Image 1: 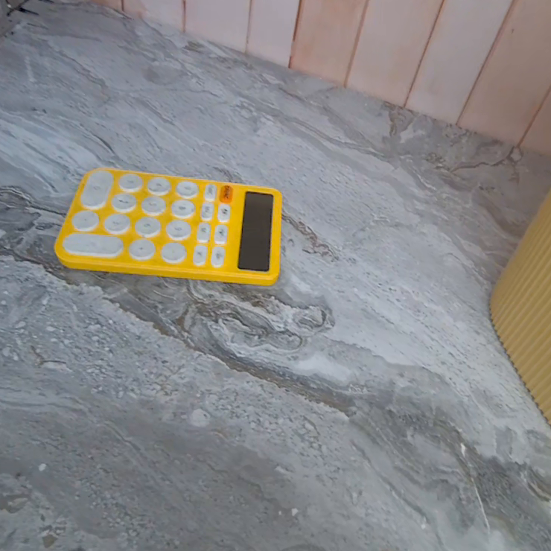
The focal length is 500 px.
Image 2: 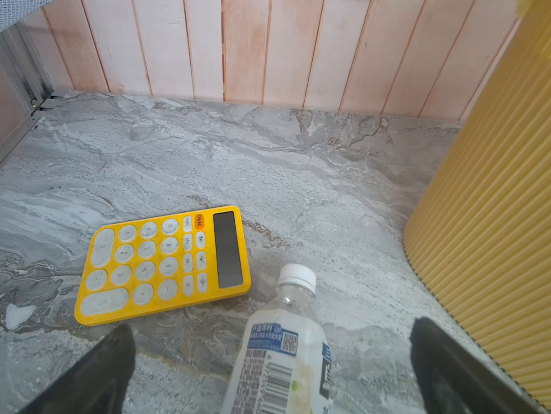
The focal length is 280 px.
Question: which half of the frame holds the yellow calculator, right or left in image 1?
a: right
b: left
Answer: b: left

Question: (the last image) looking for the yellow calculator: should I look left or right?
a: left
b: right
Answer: a: left

